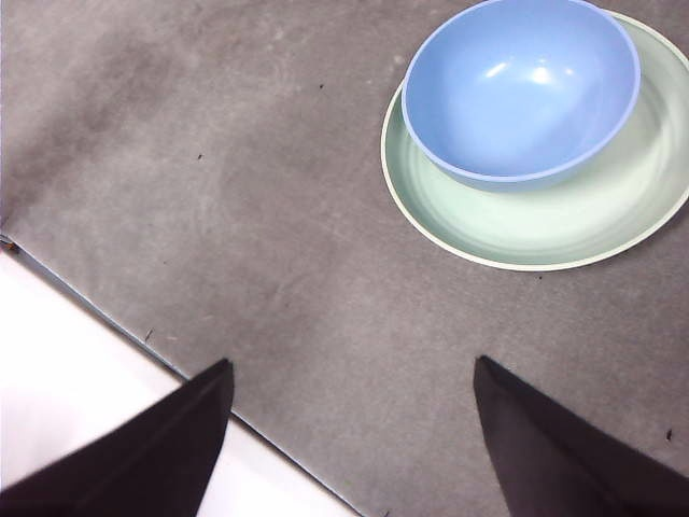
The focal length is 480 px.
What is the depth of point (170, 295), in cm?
38.6
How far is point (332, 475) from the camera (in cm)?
30.3
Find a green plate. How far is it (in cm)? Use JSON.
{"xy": [585, 220], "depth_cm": 30.8}
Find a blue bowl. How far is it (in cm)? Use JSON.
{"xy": [520, 88], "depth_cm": 35.6}
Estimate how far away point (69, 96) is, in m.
0.51
